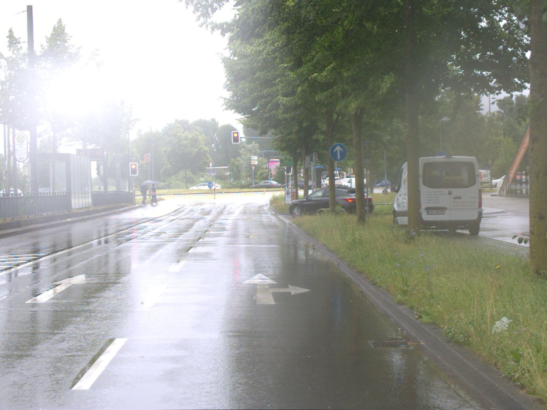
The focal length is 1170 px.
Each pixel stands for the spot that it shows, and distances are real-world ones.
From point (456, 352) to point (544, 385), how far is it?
233 centimetres

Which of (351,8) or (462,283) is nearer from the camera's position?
(462,283)

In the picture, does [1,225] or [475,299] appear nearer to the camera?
[475,299]

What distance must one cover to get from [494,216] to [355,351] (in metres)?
7.06

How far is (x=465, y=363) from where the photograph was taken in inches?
384

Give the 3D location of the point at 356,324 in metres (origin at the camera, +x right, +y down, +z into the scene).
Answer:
(2.69, 3.87, 38.22)

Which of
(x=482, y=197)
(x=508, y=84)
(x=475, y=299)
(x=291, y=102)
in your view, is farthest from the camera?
(x=291, y=102)

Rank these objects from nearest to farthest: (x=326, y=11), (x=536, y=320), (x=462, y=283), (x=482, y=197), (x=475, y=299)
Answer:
(x=536, y=320), (x=475, y=299), (x=462, y=283), (x=326, y=11), (x=482, y=197)

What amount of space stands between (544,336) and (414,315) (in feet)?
11.6

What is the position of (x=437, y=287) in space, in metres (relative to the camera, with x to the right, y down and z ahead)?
(1.79, 0.90, 12.85)

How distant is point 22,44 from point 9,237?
11.1m

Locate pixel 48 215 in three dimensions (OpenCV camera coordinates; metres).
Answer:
(-8.68, 0.40, 45.01)

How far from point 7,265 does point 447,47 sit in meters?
9.61

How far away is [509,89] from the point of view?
24904mm

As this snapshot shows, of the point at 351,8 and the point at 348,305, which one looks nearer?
the point at 351,8

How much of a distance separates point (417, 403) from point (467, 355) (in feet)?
41.7

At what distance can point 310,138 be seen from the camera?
200ft

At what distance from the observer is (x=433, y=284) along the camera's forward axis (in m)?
14.6

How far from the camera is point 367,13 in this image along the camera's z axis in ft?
73.6

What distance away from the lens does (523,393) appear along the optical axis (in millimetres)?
8052

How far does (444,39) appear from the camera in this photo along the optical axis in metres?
21.2

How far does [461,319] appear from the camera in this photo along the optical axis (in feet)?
35.7

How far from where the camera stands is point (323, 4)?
66.6ft
